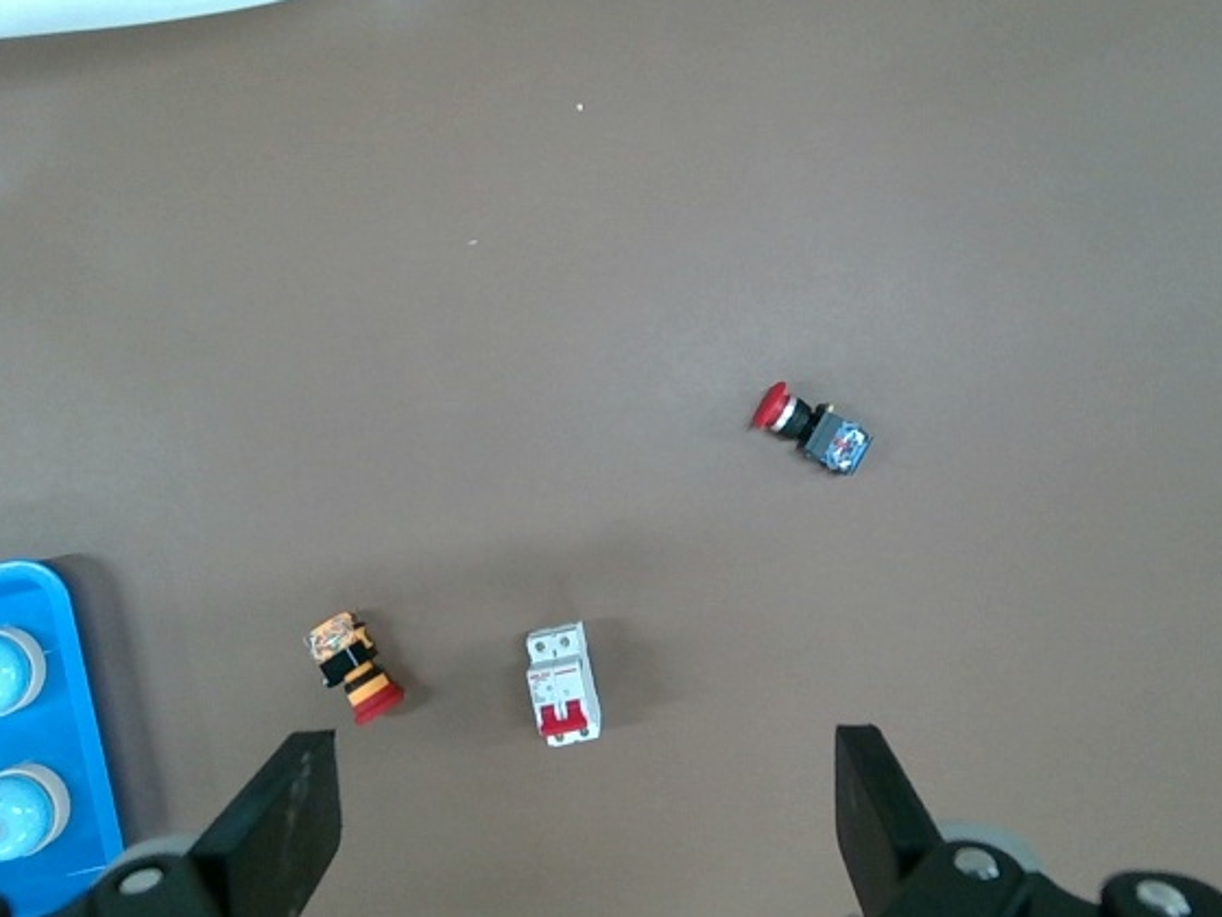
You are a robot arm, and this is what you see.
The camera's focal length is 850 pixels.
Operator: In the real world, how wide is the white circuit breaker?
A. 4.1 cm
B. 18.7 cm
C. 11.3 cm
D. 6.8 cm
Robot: A
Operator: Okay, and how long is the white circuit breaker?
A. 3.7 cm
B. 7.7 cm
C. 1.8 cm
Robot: B
